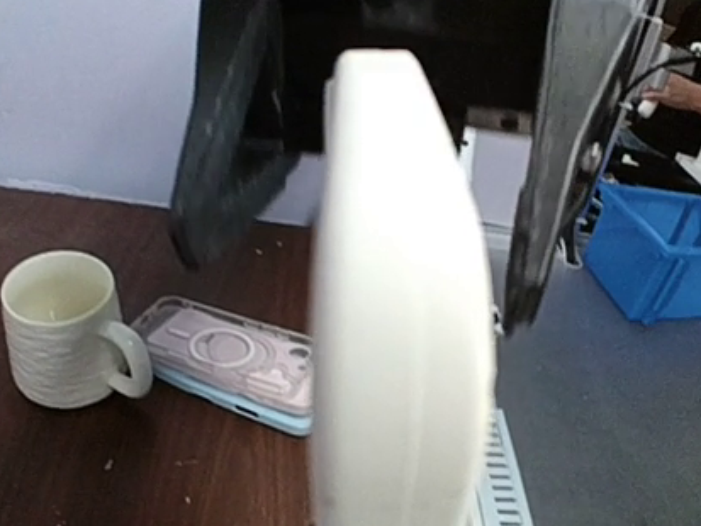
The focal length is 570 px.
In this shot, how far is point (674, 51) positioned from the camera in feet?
1.954

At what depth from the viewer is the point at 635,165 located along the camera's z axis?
3.637 feet

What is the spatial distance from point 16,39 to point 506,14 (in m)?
0.695

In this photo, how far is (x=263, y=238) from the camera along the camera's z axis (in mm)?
648

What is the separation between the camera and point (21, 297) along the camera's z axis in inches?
15.34

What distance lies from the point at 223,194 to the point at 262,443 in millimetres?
326

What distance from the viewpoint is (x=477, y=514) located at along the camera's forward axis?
15.17 inches

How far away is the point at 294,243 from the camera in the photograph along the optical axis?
25.68 inches

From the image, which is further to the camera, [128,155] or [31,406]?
[128,155]

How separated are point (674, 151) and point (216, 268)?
3.646 ft

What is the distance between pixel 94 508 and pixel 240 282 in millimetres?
285

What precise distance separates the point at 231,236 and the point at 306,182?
0.577m

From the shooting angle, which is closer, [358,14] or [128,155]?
[358,14]

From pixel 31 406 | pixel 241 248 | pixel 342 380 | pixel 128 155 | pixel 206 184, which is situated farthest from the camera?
pixel 128 155

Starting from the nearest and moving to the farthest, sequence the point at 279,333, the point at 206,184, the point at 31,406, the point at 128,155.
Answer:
the point at 206,184 → the point at 31,406 → the point at 279,333 → the point at 128,155

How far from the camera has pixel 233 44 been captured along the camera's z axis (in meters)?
0.127

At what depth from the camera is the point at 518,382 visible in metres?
0.513

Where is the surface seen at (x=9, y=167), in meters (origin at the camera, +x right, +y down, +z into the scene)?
(-0.479, -0.132, 0.698)

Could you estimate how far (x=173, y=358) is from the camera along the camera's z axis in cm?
43.6

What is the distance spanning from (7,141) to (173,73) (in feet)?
0.882

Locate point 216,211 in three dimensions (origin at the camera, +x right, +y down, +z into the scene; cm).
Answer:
(-3.0, -1.1, 12.4)

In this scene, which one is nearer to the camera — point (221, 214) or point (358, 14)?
point (221, 214)

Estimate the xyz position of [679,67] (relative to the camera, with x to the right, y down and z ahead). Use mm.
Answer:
(415, -248, 611)
